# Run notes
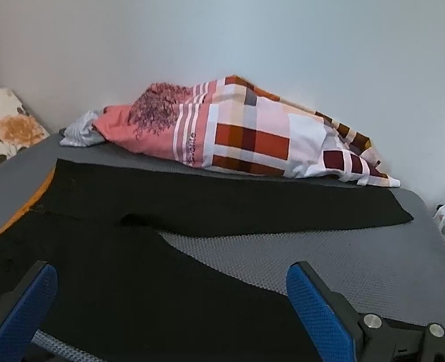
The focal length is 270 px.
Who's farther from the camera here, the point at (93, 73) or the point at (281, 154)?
The point at (93, 73) is the farther one.
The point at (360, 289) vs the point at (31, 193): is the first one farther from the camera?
Nope.
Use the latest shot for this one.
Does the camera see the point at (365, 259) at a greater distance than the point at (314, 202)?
Nope.
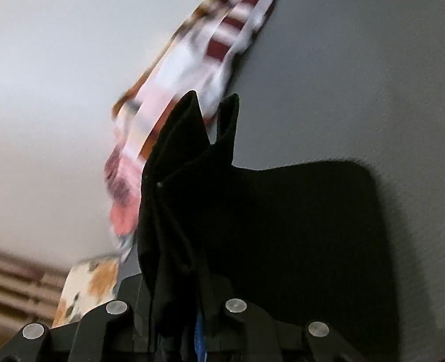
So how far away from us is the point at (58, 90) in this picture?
61.2 cm, roughly.
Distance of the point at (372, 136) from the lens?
Somewhere near 22.4 cm.
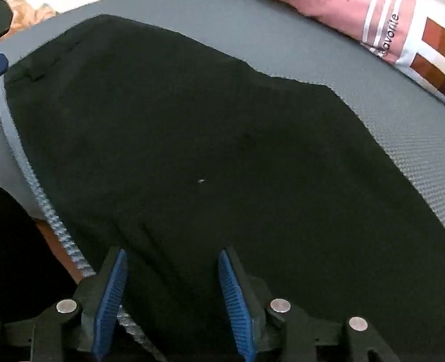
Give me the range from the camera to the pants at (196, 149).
Its depth is about 17.5 cm.
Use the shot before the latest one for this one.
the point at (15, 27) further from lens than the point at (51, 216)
Nope.
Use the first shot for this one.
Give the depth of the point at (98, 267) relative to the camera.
Estimated at 34.0 cm.
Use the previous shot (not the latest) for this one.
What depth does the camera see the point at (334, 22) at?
The camera is 29.3 cm from the point at (334, 22).
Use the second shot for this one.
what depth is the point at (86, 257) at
Roughly 115.4 cm.
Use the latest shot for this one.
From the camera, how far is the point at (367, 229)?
Approximately 15.4 cm.
